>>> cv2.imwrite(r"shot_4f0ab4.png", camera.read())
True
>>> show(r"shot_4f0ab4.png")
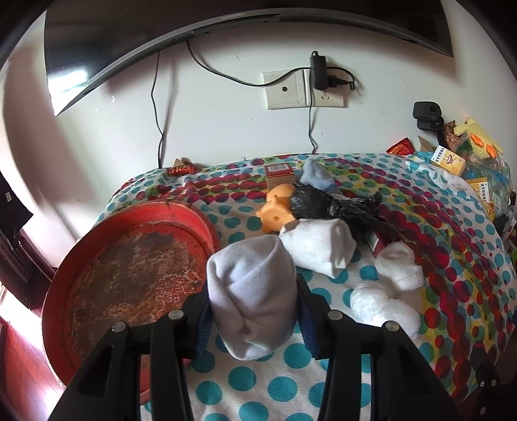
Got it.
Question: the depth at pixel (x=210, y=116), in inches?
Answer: Roughly 15.6 inches.

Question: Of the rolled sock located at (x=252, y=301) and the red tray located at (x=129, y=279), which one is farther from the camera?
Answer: The farther one is the red tray.

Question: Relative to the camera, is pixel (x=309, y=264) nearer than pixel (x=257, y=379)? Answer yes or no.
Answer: No

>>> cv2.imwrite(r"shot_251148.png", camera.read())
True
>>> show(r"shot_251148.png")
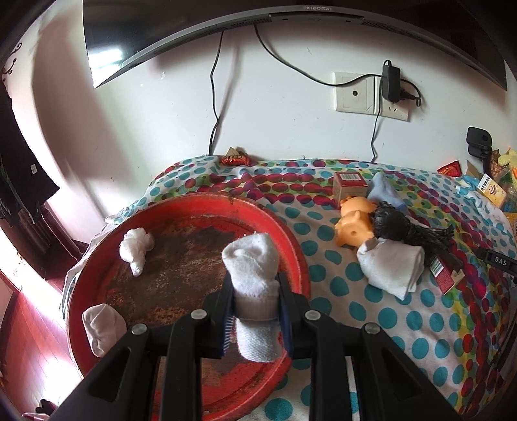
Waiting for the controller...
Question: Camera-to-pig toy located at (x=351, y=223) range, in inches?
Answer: 8.5 inches, roughly.

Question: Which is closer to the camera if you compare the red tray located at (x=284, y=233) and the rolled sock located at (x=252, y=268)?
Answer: Looks like the rolled sock.

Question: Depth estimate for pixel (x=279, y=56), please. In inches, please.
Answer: The depth is 11.2 inches.

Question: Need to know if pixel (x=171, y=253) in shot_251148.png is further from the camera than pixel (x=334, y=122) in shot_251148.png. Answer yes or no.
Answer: No

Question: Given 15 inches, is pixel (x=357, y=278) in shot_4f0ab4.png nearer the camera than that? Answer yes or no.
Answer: Yes

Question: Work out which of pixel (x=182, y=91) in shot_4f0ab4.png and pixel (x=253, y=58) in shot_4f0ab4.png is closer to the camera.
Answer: That would be pixel (x=253, y=58) in shot_4f0ab4.png.

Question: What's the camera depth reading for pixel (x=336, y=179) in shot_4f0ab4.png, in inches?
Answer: It's about 13.7 inches away.

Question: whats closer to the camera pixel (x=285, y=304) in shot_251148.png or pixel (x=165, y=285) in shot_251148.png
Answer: Pixel (x=285, y=304) in shot_251148.png is the nearer one.

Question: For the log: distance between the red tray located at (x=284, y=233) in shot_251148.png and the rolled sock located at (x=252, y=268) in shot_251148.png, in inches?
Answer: Roughly 5.1 inches in a straight line.

